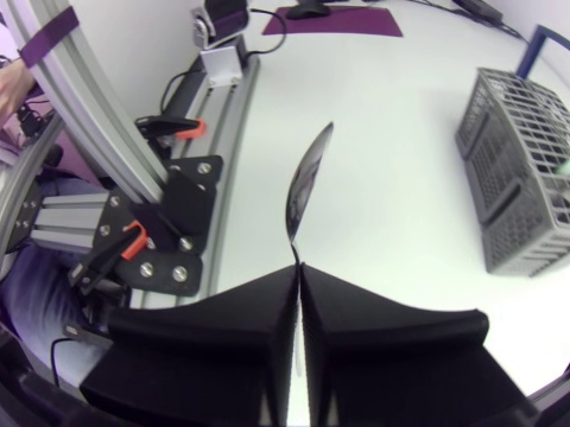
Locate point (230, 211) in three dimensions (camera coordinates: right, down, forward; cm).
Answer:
(-6.3, -0.2, 31.2)

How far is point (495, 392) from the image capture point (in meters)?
0.025

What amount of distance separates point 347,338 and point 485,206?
11.81 inches

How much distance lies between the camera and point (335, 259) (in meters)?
0.266

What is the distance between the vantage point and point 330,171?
321 mm

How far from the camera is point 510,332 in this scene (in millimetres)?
189

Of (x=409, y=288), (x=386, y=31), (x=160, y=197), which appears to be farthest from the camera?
(x=386, y=31)

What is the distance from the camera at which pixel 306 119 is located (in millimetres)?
374

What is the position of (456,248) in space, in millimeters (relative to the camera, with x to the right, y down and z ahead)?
(184, 40, 249)

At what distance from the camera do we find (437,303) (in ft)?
0.739

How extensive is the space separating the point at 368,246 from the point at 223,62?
0.337 metres

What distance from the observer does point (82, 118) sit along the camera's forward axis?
0.128 meters

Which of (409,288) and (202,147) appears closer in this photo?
(409,288)

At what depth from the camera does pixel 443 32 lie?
20.31 inches

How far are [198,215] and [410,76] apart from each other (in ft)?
1.406

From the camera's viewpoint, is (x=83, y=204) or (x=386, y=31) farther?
(x=386, y=31)

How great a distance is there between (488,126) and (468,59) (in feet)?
1.252

